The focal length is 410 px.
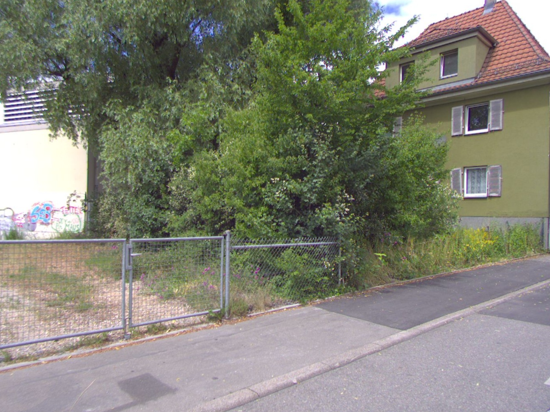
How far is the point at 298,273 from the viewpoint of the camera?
6.55 meters

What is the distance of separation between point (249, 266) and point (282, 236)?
34.3 inches

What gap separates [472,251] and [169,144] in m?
9.53

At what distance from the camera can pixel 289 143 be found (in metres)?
7.79

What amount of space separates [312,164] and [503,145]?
14090mm

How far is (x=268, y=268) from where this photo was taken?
7512mm

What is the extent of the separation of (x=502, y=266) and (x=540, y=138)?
8183mm

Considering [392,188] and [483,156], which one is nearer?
[392,188]

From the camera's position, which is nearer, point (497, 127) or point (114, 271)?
point (114, 271)

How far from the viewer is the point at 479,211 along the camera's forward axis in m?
19.1

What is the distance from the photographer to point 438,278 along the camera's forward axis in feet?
31.5

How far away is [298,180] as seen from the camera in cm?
774

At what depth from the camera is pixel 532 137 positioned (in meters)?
17.9

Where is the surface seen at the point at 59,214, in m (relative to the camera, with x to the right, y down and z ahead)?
(-12.61, 0.49, 22.69)

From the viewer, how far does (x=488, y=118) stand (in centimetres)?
2298

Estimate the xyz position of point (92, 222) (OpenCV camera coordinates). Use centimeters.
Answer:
(-883, 74, 1889)

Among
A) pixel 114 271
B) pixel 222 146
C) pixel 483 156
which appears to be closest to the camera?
pixel 114 271

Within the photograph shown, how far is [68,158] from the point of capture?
22.6 m

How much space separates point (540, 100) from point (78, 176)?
73.7 ft

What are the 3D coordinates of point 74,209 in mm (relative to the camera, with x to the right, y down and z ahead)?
(-11526, 174, 22383)

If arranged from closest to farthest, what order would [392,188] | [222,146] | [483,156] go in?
[222,146], [392,188], [483,156]

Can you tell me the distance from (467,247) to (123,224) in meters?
11.2

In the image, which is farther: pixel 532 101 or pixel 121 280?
pixel 532 101
